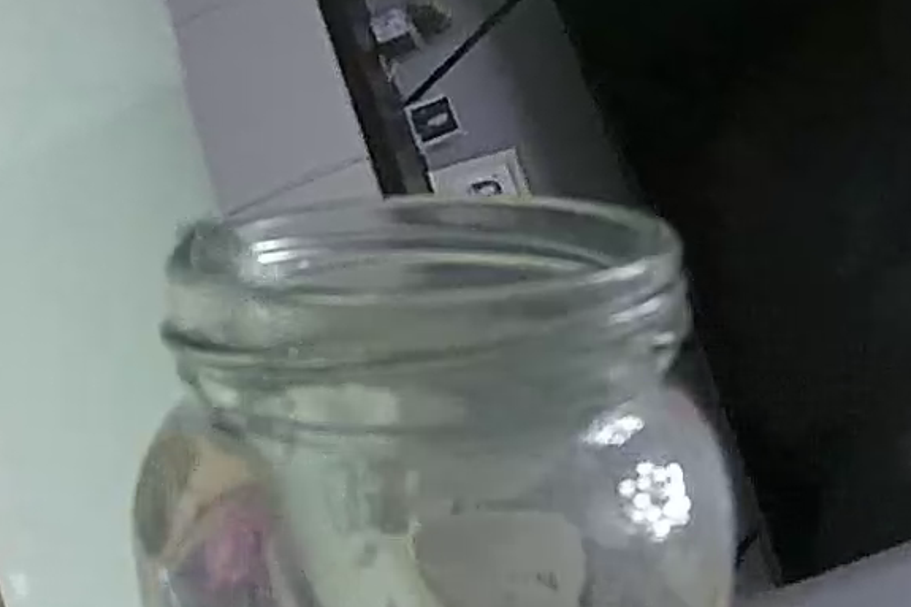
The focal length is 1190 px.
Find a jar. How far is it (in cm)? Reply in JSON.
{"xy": [436, 501], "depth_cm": 9.6}
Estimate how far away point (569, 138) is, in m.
2.080
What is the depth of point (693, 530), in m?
0.100
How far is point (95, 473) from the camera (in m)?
0.413
